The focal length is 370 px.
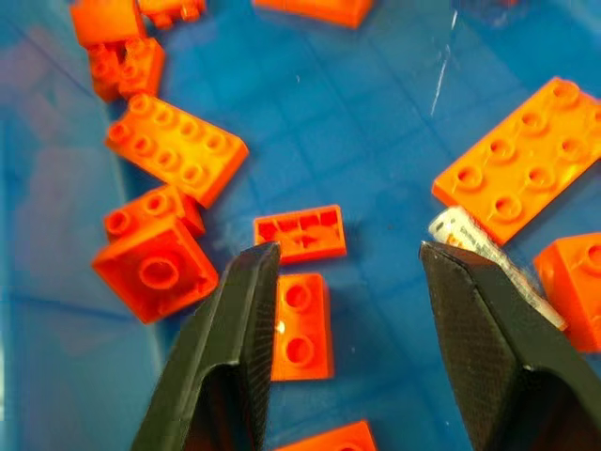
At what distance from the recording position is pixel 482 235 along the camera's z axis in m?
0.122

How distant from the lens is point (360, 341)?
12.7cm

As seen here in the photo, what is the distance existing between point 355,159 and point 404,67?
0.053 metres

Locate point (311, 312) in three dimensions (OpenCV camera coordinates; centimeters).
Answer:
(0.5, 2.7, 11.6)

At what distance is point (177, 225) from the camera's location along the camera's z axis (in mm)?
127

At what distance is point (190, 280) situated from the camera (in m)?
0.136

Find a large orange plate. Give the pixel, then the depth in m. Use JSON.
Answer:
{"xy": [526, 159], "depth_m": 0.134}

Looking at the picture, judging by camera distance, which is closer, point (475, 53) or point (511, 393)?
point (511, 393)

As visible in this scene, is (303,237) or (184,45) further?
(184,45)

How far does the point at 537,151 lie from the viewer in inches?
5.28

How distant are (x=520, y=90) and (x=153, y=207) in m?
0.157

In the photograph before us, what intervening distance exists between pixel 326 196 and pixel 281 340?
62 millimetres

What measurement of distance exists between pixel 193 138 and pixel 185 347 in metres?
0.111

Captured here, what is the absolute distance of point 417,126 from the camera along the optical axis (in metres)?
0.156

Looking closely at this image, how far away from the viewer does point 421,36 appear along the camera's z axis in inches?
6.87

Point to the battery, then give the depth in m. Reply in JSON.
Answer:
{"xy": [460, 227], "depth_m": 0.124}

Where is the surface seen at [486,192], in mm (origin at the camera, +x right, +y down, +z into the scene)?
(68, -12, 132)

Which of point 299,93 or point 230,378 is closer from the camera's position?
point 230,378

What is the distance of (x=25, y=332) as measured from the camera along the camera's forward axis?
0.295 ft
